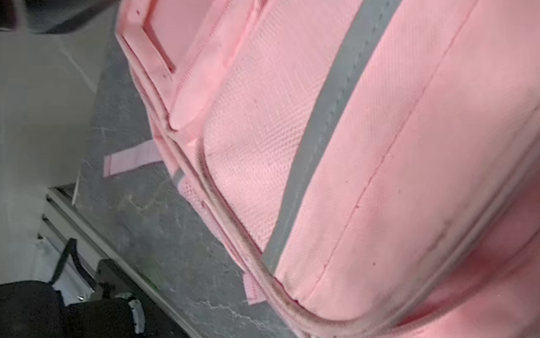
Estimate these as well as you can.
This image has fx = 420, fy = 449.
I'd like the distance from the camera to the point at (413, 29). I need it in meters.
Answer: 0.126
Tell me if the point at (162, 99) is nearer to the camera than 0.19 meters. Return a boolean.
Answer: False
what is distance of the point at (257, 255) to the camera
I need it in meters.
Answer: 0.199
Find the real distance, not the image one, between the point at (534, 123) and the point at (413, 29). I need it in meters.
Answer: 0.048
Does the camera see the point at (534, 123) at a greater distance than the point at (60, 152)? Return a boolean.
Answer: False
